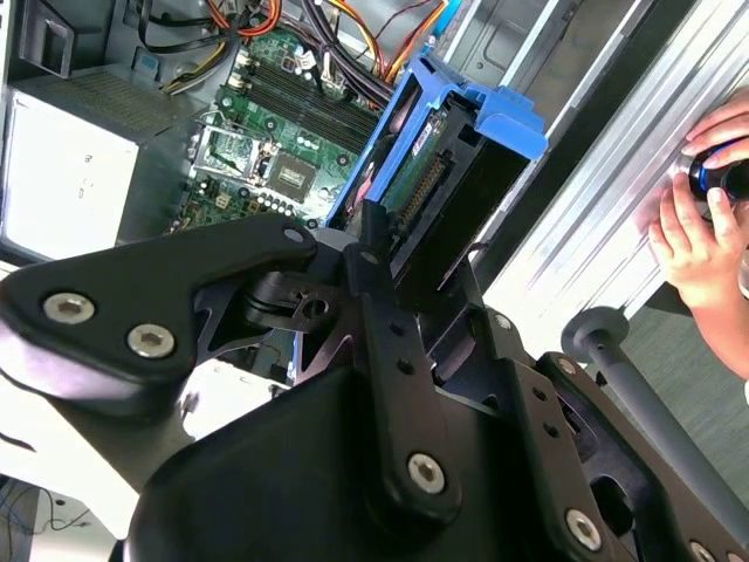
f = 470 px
Tell me how wide the square silver processor chip is. Report lengths in cm. Number only.
=> 4.0
